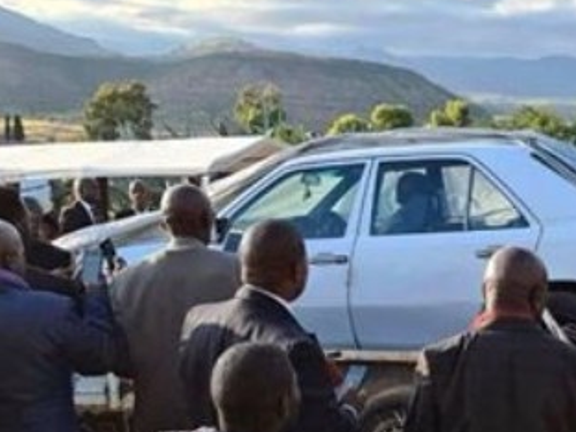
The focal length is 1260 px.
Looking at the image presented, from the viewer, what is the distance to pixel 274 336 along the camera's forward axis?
3.82 metres

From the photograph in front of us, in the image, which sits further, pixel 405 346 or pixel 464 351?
pixel 405 346

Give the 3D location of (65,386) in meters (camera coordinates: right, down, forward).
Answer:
(-0.77, 0.60, 4.43)

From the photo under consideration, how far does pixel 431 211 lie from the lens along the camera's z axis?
7106 millimetres

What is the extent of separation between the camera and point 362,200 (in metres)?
7.21

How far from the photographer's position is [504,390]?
375 cm

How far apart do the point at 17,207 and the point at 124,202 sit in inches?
742

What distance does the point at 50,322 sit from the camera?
14.1ft

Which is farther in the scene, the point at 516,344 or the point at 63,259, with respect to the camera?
the point at 63,259

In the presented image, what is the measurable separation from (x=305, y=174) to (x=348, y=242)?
0.52m

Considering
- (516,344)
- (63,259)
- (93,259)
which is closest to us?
(516,344)

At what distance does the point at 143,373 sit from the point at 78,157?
22.0m

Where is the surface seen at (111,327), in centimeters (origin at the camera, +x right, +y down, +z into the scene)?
(-63, 40, 458)

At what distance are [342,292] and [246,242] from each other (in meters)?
3.07

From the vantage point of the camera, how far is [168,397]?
187 inches

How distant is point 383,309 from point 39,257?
2.01 metres

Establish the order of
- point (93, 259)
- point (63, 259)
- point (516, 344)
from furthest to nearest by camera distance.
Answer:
point (93, 259) > point (63, 259) > point (516, 344)

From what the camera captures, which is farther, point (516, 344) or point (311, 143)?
point (311, 143)

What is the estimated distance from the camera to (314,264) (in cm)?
714

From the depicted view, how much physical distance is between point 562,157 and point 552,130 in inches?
595

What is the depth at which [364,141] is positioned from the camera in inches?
300

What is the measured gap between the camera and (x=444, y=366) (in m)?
3.88

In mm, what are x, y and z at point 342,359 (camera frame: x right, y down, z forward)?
(277, 732, 6416)
